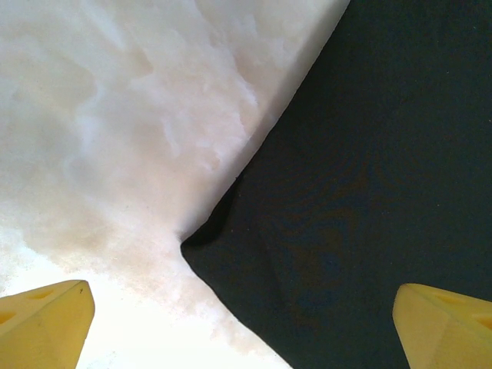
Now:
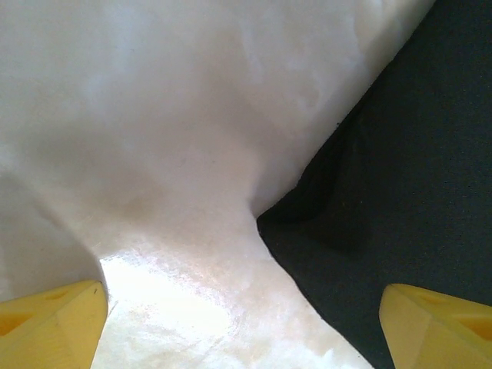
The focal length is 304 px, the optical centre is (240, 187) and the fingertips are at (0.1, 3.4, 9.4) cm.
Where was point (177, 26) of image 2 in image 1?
[122, 125]
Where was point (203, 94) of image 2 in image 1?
[139, 165]
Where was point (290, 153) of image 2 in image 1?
[202, 199]
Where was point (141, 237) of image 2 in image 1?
[97, 260]
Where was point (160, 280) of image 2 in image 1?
[111, 292]
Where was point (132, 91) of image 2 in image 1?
[92, 165]
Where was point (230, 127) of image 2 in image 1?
[159, 184]
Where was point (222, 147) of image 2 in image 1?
[153, 197]
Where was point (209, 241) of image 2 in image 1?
[147, 263]
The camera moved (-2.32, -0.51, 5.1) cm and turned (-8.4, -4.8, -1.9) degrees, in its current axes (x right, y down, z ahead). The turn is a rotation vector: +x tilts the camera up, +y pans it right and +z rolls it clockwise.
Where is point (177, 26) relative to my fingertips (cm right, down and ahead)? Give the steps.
Same point in image 1: (122, 125)
Lens distortion: small
With the camera's turn undone = (122, 125) rotated by (8.4, 4.8, 1.9) degrees = (149, 76)
Shift in y = 76 − 26 = 50 px
Pixels from centre = 76 − 187 = -111 px
Depth = (focal length × move down − pixels from centre × move ahead) / shift = (304 × (-0.51) − (-111) × 5.1) / 50 = (-155.04 − (-566.1)) / 50 = 411.06 / 50 = 8.2 cm
Right of the camera = (x − centre x) × depth / focal length = (177 − 240) × 8.2 / 304 = -1.7 cm
Down from the camera = (y − centre y) × depth / focal length = (26 − 187) × 8.2 / 304 = -4.3 cm
Offset = (right, down, depth) − fingertips = (-1.7, -4.3, 8.2) − (0.1, 3.4, 9.4) = (-1.8, -7.7, -1.2) cm
Between the fingers? no
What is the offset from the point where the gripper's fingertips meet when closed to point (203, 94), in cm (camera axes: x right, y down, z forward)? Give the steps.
Same point in image 1: (139, 165)
Lens distortion: small
With the camera's turn undone = (139, 165) rotated by (8.4, 4.8, 1.9) degrees = (166, 118)
Shift in x = 166 − 203 = -37 px
Pixels from centre = 166 − 240 = -74 px
Depth = (focal length × move right − pixels from centre × move ahead) / shift = (304 × (-2.32) − (-74) × 5.1) / (-37) = (-705.28 − (-377.4)) / (-37) = -327.88 / (-37) = 8.9 cm
Right of the camera = (x − centre x) × depth / focal length = (203 − 240) × 8.9 / 304 = -1.1 cm
Down from the camera = (y − centre y) × depth / focal length = (94 − 187) × 8.9 / 304 = -2.7 cm
Offset = (right, down, depth) − fingertips = (-1.1, -2.7, 8.9) − (0.1, 3.4, 9.4) = (-1.2, -6.1, -0.5) cm
Between the fingers? no
